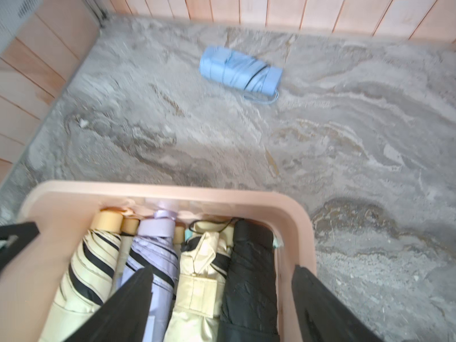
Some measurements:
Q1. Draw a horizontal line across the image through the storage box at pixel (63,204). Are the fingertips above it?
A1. No.

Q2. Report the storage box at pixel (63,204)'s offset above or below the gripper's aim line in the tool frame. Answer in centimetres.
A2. The TCP, moving up or down in the gripper's frame to center on the storage box at pixel (63,204), needs to go 5 centimetres down.

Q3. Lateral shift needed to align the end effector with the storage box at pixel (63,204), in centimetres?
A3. Best guess: 19 centimetres to the left.

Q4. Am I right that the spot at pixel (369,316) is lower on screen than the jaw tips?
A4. Yes.

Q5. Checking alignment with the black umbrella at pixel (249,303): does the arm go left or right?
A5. Right, judging by the image.

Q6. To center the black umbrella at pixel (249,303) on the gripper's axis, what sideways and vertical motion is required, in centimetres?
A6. You'd move 2 centimetres to the right and 11 centimetres down.

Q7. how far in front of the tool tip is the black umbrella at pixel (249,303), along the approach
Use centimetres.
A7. 5 centimetres or so.

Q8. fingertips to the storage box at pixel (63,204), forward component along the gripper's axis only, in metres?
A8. Approx. 0.12 metres.

